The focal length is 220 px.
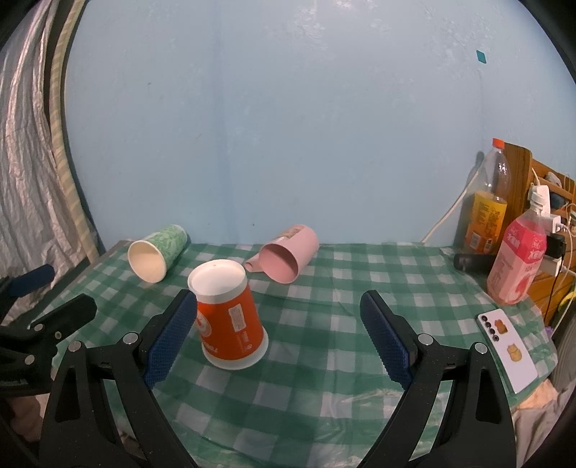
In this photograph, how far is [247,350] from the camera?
8.46 inches

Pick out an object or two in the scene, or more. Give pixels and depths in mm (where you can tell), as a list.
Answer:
- orange drink bottle (488, 209)
- green checked tablecloth (317, 324): 274 mm
- blue wall (274, 126): 365 mm
- orange cup (229, 317): 192 mm
- silver curtain (25, 180)
- pink mug (288, 256)

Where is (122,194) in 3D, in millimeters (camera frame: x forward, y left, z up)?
(468, 408, 111)

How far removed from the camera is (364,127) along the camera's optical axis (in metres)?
0.343

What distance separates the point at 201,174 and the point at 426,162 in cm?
45.0

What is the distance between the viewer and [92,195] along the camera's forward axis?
0.483 m

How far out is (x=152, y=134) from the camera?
39.2 cm

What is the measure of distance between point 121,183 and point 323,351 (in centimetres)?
57.5

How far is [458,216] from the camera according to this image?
377 millimetres

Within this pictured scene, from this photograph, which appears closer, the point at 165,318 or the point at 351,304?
the point at 165,318

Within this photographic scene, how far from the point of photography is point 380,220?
416 mm

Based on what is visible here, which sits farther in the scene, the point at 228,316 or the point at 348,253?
the point at 348,253

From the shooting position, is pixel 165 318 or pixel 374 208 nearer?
pixel 165 318

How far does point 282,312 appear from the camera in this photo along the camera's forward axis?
0.297 metres

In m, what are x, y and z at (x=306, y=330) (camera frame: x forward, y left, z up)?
(0.265, -0.033, -0.118)

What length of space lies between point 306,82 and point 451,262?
17.38 inches

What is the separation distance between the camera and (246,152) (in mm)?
393

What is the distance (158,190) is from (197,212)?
0.371 ft
